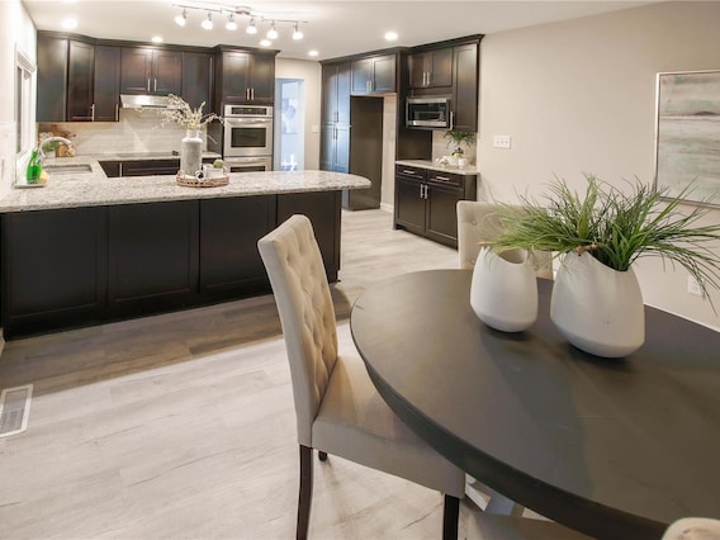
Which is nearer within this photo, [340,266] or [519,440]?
[519,440]

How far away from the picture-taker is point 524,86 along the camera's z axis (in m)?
5.18

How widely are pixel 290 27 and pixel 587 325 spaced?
504cm

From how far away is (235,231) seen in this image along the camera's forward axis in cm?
396

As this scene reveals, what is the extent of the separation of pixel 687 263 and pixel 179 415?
6.91ft

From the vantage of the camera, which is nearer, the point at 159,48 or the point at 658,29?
the point at 658,29

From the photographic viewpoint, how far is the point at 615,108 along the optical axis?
14.2ft

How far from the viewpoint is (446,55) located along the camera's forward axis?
19.7 ft

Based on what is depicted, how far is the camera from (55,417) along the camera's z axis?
2.40 m

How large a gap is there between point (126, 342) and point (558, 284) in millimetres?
2705

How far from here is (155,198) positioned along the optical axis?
133 inches

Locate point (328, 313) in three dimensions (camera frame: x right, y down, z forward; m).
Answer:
(-0.11, 0.16, 1.93)

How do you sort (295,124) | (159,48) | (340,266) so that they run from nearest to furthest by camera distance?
(340,266) → (159,48) → (295,124)

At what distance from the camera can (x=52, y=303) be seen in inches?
130

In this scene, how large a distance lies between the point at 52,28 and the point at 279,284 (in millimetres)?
6049

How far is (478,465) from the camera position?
3.32 ft

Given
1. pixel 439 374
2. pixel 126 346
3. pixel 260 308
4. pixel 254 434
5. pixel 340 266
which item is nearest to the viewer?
pixel 439 374

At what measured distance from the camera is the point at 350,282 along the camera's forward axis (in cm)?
467

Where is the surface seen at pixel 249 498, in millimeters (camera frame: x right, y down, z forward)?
(-394, 813, 1899)

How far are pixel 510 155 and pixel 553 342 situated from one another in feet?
14.2

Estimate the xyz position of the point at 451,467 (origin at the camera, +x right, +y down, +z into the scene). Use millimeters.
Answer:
(241, 517, 1395)

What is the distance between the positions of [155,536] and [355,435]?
762 millimetres

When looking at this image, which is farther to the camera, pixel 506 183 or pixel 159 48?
pixel 159 48
